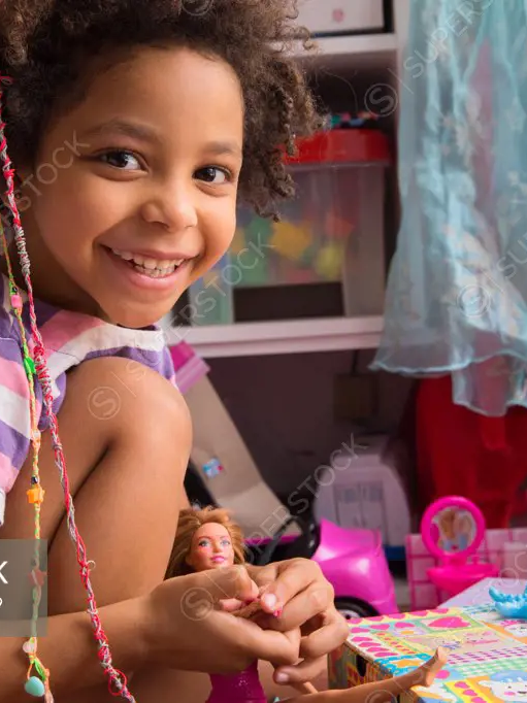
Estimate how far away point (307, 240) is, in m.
1.367
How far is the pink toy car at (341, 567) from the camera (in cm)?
113.1
